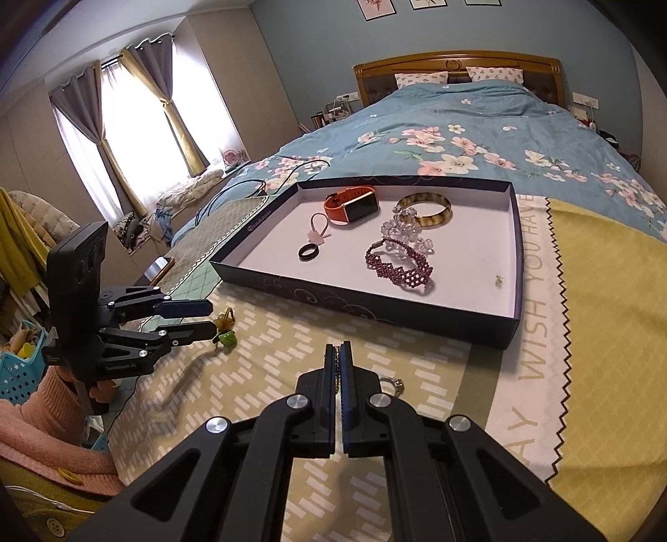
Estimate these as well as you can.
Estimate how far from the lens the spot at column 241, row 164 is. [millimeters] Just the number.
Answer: 2249
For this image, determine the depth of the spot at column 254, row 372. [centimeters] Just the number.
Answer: 18
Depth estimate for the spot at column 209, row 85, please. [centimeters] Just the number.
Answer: 167
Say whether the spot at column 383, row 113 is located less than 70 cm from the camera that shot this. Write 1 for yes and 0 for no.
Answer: 0
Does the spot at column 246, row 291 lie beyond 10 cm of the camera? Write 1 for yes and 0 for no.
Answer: 1
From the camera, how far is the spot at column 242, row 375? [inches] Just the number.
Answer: 7
